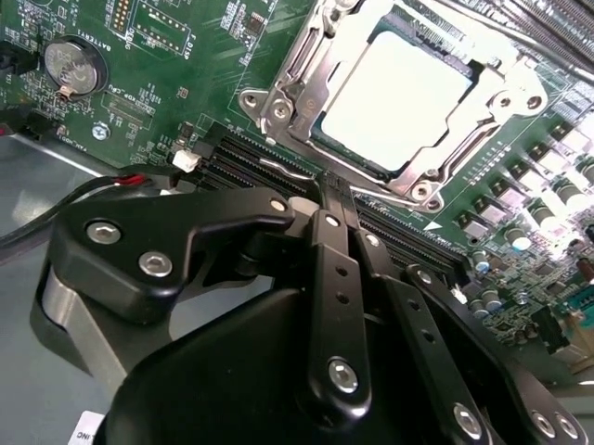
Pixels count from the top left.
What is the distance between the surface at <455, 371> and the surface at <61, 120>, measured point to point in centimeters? 17.8 cm
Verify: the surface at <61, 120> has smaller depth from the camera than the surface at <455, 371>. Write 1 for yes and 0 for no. 0
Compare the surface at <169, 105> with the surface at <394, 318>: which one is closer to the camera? the surface at <394, 318>
